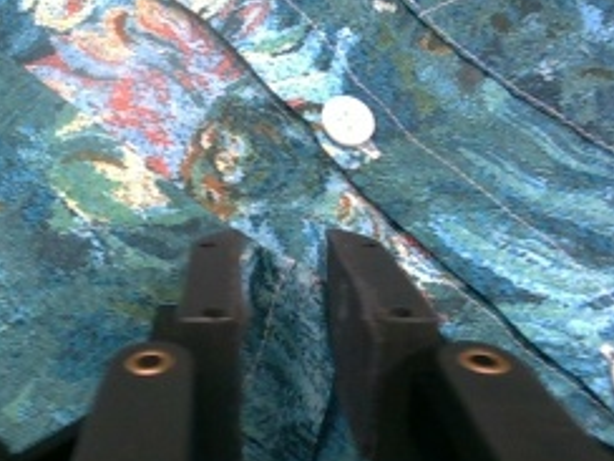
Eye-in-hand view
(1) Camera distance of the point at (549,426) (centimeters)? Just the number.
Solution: 6.2
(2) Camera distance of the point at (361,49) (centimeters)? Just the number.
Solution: 14.3
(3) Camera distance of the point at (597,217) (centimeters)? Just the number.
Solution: 12.8
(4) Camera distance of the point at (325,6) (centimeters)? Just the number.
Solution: 14.7
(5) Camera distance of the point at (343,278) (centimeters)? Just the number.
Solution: 8.9
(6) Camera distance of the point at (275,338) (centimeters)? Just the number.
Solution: 10.8
